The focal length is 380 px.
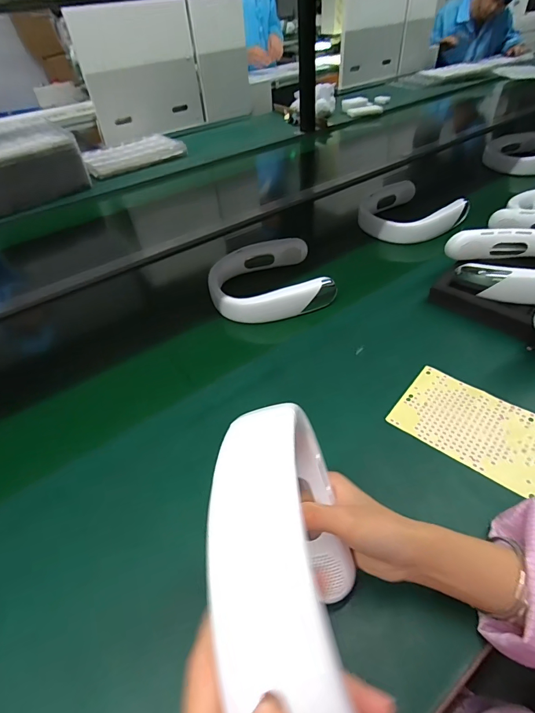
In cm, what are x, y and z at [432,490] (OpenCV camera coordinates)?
(17.3, 14.0, 39.2)

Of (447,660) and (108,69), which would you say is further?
(108,69)

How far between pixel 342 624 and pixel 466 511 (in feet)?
0.533

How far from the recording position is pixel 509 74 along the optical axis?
1.859 m

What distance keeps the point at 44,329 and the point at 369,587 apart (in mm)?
1898

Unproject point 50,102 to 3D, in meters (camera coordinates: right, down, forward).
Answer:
(-1.192, -1.393, 2.062)

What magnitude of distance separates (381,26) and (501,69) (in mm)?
637

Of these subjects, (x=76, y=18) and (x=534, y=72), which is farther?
(x=534, y=72)

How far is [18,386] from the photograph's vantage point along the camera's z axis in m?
1.790

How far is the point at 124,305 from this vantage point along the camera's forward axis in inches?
79.39

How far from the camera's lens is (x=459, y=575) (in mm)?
291

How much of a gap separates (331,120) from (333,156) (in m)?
0.471

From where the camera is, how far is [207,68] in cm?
143.6

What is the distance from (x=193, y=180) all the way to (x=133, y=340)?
0.915 metres

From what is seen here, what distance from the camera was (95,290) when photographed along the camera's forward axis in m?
1.918

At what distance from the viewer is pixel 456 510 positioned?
0.373 metres

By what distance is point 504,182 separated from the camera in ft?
3.392

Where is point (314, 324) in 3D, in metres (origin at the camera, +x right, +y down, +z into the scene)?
(0.075, -0.050, 0.601)

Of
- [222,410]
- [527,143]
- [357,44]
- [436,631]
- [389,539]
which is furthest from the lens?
[357,44]

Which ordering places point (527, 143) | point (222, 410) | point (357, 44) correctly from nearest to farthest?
point (222, 410) → point (527, 143) → point (357, 44)

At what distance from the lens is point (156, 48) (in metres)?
1.318

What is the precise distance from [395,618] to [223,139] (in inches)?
66.16

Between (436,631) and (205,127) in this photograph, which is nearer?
(436,631)
